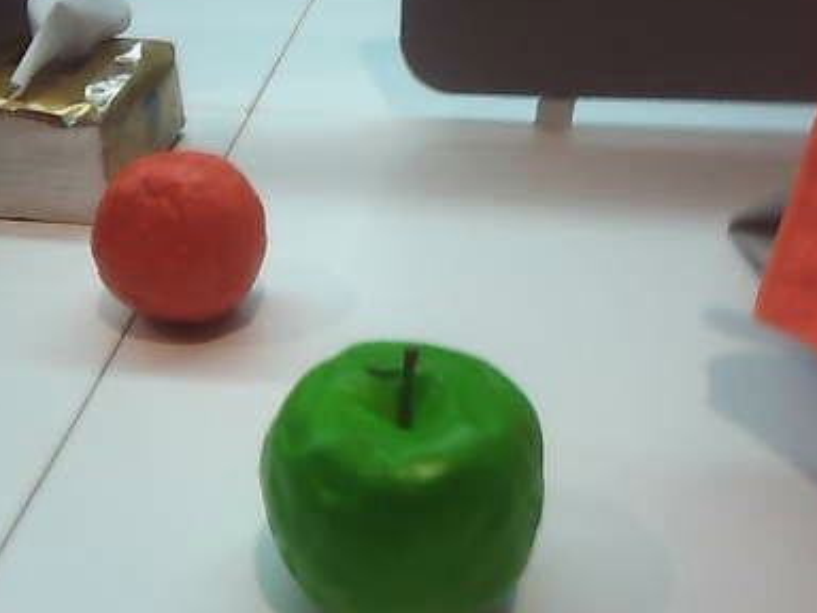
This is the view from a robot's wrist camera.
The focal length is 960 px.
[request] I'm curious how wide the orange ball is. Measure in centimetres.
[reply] 7.1
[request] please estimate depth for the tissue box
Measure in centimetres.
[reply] 48.2
